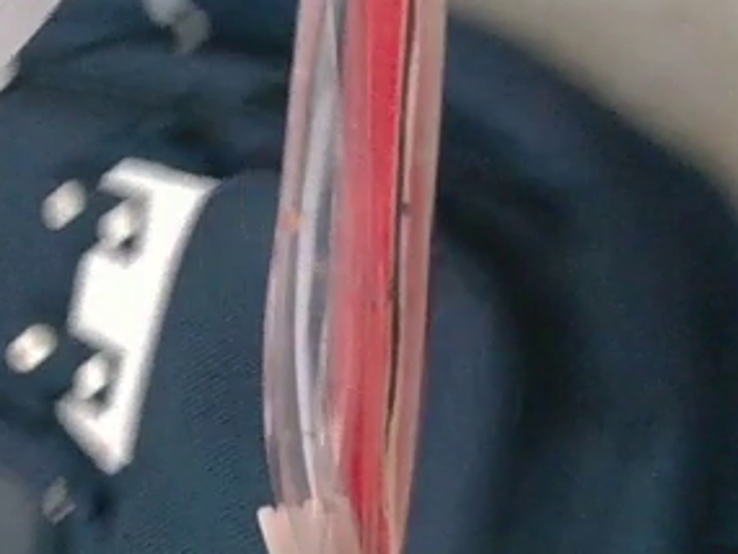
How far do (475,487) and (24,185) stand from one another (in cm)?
26.1

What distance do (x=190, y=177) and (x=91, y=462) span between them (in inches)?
4.70

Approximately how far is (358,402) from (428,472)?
17.7cm

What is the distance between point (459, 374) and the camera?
243mm

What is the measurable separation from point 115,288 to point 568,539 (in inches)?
8.43

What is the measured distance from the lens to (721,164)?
286 mm

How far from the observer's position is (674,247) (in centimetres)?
24.9

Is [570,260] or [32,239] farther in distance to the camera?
[32,239]

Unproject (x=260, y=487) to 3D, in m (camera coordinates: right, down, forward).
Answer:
(-0.032, 0.062, 0.299)

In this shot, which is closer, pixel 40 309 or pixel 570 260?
pixel 570 260

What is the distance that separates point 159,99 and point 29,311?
4.30 inches

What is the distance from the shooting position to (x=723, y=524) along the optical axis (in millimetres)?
233

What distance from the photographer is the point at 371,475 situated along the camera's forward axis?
7.2 centimetres

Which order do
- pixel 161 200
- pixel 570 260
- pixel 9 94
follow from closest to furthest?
pixel 570 260 → pixel 161 200 → pixel 9 94

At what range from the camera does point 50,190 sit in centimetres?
40.4

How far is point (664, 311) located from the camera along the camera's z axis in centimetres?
23.4

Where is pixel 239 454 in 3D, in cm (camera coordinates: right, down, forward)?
(-3.9, 5.3, 30.6)

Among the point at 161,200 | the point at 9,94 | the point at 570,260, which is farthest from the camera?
the point at 9,94

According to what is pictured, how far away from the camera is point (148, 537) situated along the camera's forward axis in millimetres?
333

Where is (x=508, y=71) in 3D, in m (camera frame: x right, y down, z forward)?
(0.038, -0.056, 0.282)

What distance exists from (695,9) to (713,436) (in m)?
0.129

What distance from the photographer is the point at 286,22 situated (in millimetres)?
354
